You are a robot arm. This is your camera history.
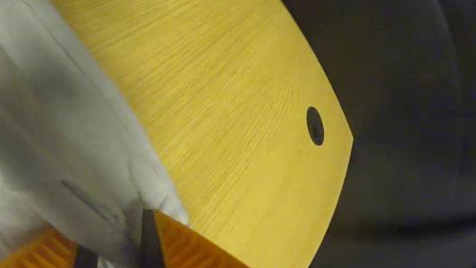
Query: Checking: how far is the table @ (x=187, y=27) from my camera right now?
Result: Roughly 22.3 cm.
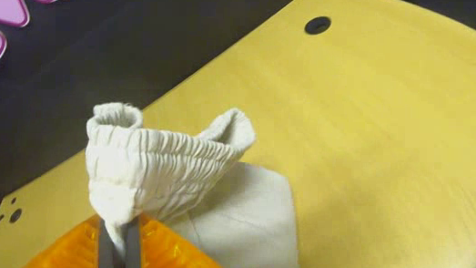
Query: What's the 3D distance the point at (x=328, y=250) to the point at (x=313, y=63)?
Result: 31.9 cm or so.
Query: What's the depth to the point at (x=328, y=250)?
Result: Somewhere near 26.6 cm.
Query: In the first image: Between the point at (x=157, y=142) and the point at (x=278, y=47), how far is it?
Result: About 23.7 cm.
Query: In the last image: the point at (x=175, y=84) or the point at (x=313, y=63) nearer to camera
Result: the point at (x=313, y=63)
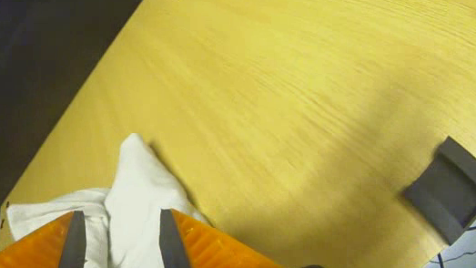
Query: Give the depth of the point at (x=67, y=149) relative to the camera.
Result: The camera is 58.1 cm from the point at (x=67, y=149).
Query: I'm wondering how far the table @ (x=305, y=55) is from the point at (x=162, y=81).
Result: I'd say 25.2 cm.
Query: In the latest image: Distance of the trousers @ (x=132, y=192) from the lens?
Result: Depth: 32.8 cm.
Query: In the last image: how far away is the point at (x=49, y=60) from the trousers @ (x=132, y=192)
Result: Estimated: 47.1 cm.
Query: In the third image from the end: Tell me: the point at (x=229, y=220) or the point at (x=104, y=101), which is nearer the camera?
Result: Should be the point at (x=104, y=101).
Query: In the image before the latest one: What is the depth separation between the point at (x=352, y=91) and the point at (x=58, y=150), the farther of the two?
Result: Estimated 21.2 cm.
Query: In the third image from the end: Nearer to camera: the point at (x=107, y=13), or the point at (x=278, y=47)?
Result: The point at (x=107, y=13) is the nearer one.
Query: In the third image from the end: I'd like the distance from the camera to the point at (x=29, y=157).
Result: 10.5 cm, roughly.
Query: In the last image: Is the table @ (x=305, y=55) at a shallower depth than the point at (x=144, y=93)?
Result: yes
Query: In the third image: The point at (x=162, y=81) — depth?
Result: About 45.3 cm from the camera.
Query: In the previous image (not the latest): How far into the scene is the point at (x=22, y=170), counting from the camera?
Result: Its depth is about 57.8 cm.
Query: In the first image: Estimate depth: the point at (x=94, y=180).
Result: That's 13.0 cm.
